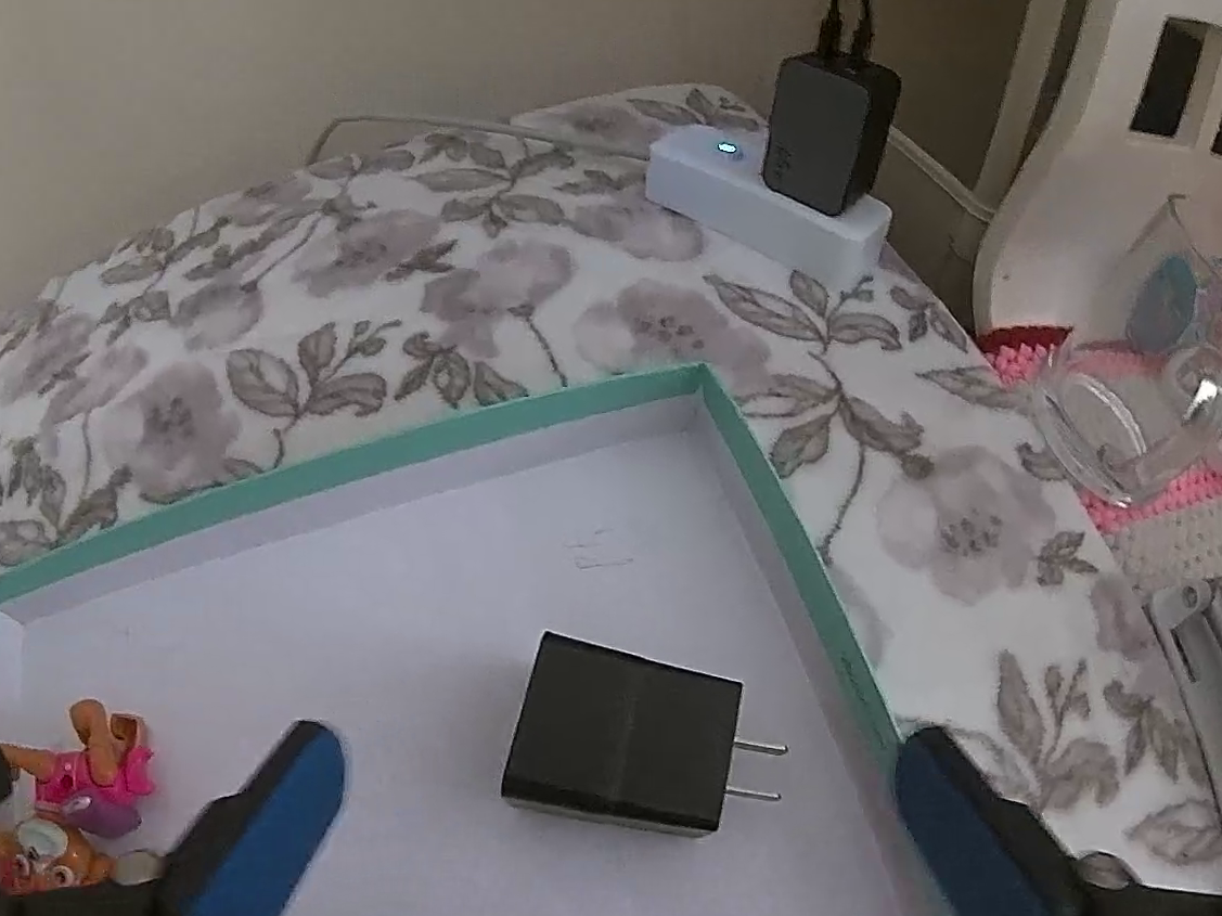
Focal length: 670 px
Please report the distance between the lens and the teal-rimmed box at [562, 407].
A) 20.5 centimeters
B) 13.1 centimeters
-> A) 20.5 centimeters
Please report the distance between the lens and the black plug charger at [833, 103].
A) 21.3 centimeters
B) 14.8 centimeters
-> A) 21.3 centimeters
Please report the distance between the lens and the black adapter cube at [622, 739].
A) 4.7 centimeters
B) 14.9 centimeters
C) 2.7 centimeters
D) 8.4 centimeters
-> B) 14.9 centimeters
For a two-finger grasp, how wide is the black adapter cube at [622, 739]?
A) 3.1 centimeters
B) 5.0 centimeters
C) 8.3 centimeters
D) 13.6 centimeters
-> B) 5.0 centimeters
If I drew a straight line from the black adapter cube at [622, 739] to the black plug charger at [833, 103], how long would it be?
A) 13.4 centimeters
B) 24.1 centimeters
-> B) 24.1 centimeters
